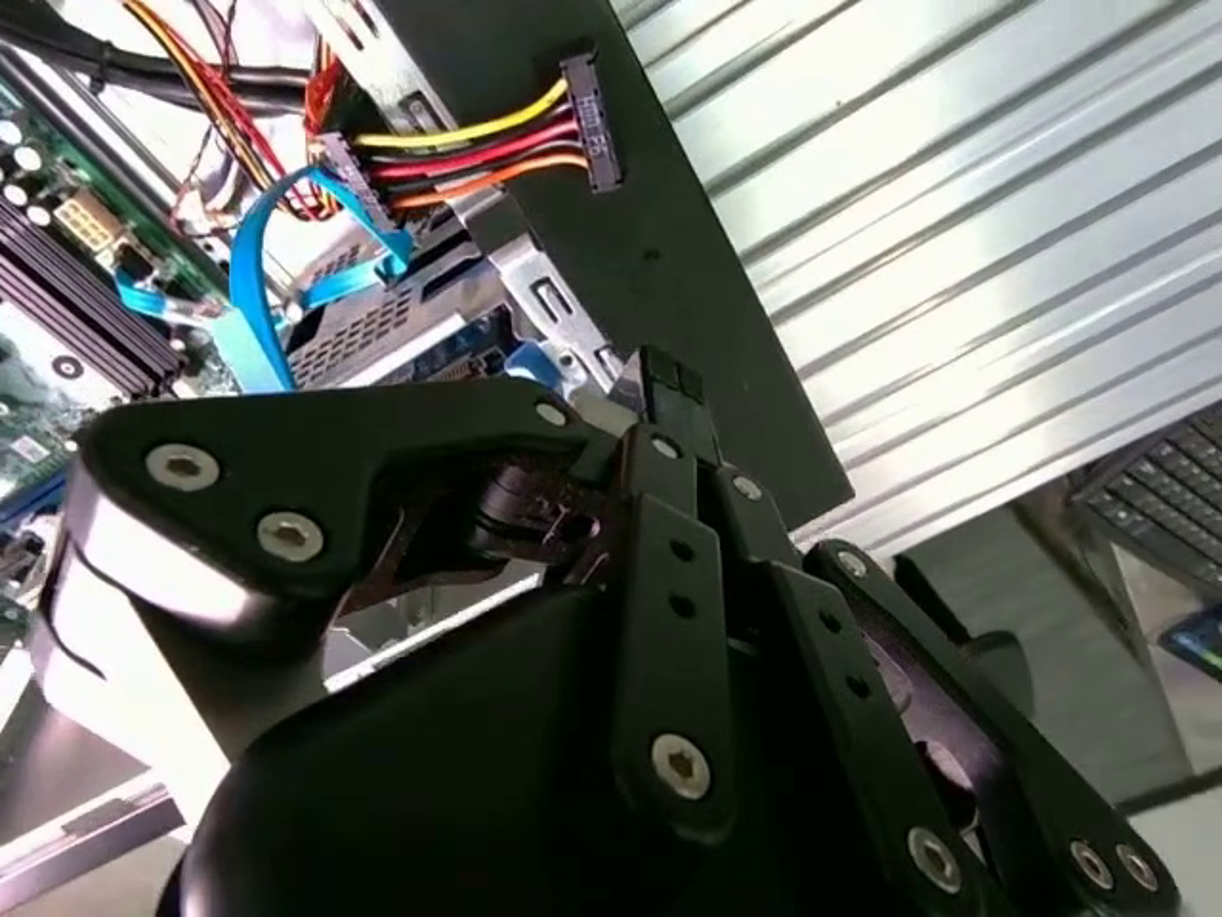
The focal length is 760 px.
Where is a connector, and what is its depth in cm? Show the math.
Pixel: (579, 67)
Edges: (576, 56), (608, 191)
Size in the image = √((608 − 576)² + (191 − 56)²) = 139 px
Real size ≈ 2.4 cm
Distance = focal length × real size / size in the image = 760 × 2.4 / 139 = 13.1 cm
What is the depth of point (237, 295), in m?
0.148
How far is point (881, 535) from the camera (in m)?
0.502
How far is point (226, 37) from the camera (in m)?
0.238
